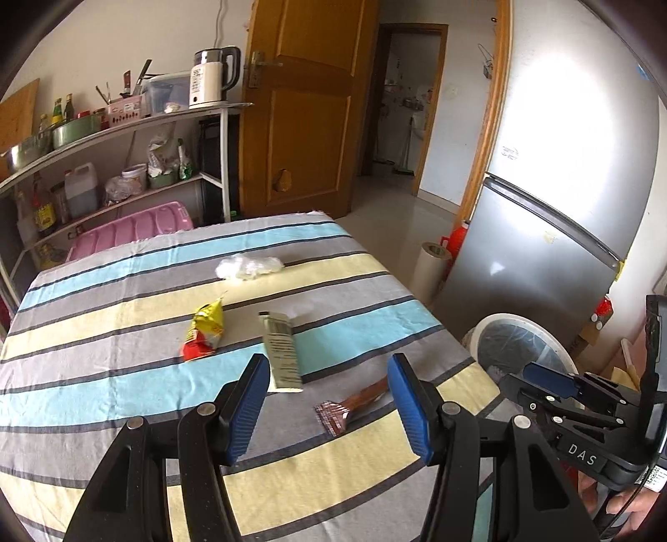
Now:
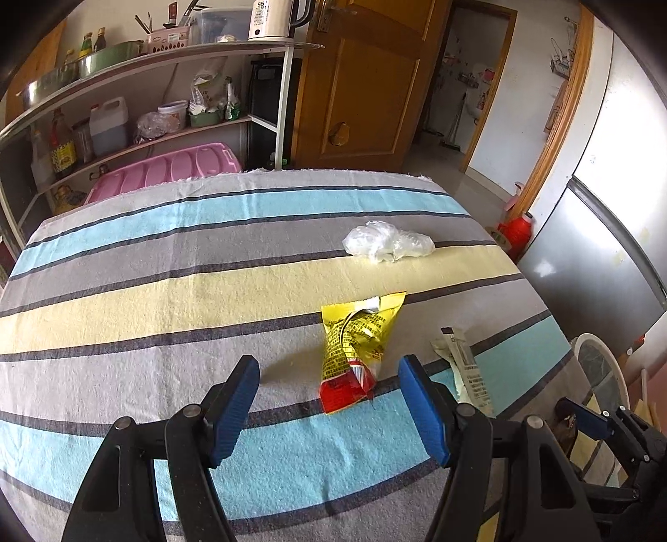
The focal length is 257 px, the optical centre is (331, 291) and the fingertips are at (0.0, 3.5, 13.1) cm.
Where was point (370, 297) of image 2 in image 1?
[229, 302]
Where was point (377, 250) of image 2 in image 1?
[236, 273]
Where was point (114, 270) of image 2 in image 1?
[92, 301]
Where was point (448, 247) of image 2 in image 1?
[306, 262]
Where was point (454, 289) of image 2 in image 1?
[296, 291]
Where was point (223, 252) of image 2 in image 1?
[152, 286]
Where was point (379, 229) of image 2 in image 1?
[235, 259]
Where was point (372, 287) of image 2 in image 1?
[232, 296]
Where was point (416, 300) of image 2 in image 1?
[260, 301]
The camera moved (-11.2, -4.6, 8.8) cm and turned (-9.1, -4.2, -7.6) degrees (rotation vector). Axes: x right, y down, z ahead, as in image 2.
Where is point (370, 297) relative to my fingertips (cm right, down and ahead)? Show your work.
In image 1: (229, 302)
Lens distortion: too large to triangulate
Depth by eye ~ 16.9 cm
Right of the camera = (x - centre x) * depth / focal length = (370 - 331) * 16.9 / 257 = 2.6 cm
Down from the camera = (y - centre y) * depth / focal length = (297 - 291) * 16.9 / 257 = 0.4 cm
From the fingertips = (right, down, depth) - fingertips = (2.6, 0.4, 16.9) - (0.0, 3.5, 13.1) = (2.6, -3.1, 3.8) cm
Between the fingers? no
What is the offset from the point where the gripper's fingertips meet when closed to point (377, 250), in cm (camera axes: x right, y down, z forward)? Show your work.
In image 1: (236, 273)
Lens distortion: too large to triangulate
Depth by eye ~ 17.9 cm
Right of the camera = (x - centre x) * depth / focal length = (377 - 331) * 17.9 / 257 = 3.2 cm
Down from the camera = (y - centre y) * depth / focal length = (250 - 291) * 17.9 / 257 = -2.9 cm
From the fingertips = (right, down, depth) - fingertips = (3.2, -2.9, 17.9) - (0.0, 3.5, 13.1) = (3.2, -6.4, 4.8) cm
Between the fingers? no
